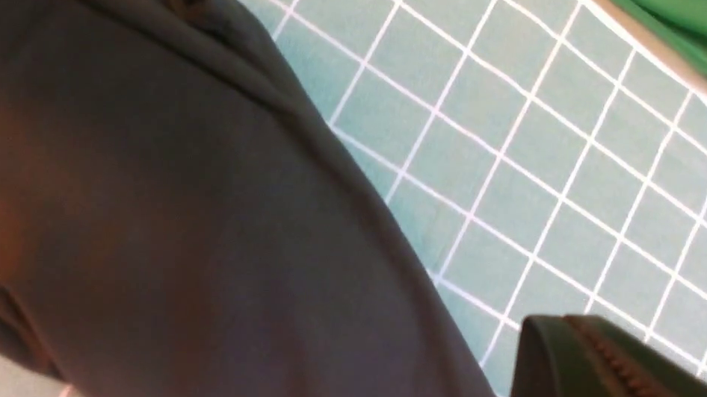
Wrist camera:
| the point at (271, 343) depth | 346 mm |
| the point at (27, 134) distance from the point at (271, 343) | 154 mm |
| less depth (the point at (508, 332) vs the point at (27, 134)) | The point at (27, 134) |
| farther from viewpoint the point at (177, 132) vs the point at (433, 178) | The point at (433, 178) |
